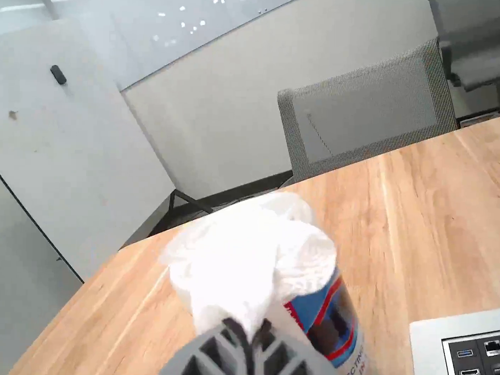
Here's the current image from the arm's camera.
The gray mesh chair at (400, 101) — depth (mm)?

823 mm

